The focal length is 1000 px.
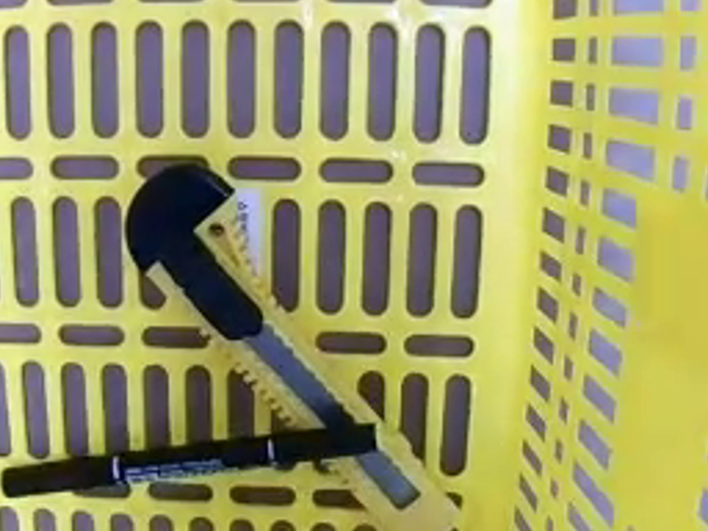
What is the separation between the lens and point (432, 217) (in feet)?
0.998

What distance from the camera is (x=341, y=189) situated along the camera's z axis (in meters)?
0.301

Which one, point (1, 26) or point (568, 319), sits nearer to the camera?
point (568, 319)

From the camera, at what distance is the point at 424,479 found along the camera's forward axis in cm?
31.5

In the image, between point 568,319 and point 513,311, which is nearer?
point 568,319

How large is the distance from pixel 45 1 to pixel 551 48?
0.493 ft

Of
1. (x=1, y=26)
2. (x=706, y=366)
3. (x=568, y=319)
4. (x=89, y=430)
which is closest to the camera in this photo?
(x=706, y=366)

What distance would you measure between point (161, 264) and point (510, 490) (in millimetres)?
132

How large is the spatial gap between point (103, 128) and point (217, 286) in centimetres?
6.1

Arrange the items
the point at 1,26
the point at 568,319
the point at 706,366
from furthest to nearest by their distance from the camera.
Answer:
the point at 1,26, the point at 568,319, the point at 706,366

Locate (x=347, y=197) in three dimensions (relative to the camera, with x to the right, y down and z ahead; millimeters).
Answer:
(-2, -21, 301)

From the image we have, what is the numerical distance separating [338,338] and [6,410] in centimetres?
11.4

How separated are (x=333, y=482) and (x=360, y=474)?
15 mm

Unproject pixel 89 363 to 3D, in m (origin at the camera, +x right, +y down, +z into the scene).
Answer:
(-0.085, 0.030, 0.312)

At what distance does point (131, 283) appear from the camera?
1.006 feet

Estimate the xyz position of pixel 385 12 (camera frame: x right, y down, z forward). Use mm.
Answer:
(10, -75, 290)

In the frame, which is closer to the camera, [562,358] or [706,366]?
[706,366]

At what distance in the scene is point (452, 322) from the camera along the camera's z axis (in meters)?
0.310

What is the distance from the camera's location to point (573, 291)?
0.262m

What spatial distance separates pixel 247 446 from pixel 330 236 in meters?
0.069

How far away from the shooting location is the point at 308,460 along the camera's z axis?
11.95 inches

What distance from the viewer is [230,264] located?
29.6cm

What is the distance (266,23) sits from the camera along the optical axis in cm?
29.1
